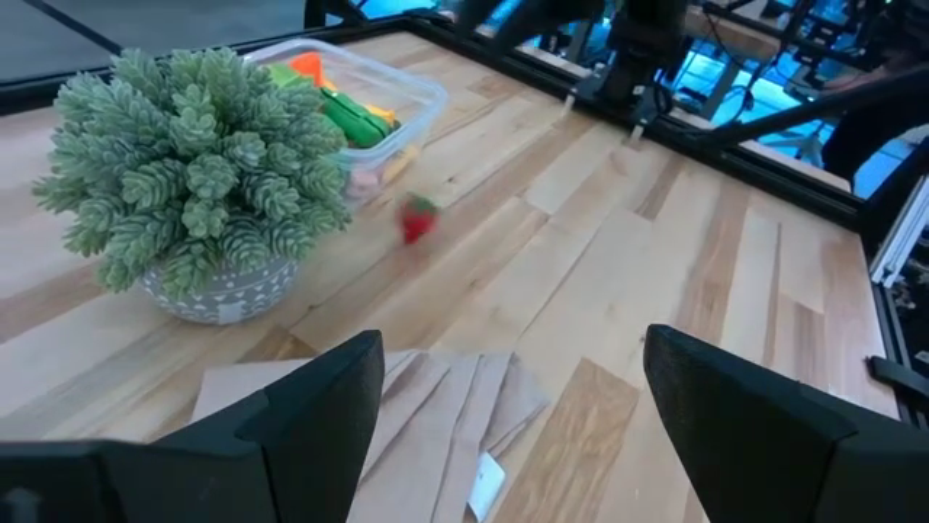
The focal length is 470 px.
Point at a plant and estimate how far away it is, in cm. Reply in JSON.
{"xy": [198, 179], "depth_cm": 20.1}
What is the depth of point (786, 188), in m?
0.615
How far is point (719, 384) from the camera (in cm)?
7.8
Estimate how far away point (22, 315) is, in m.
0.262
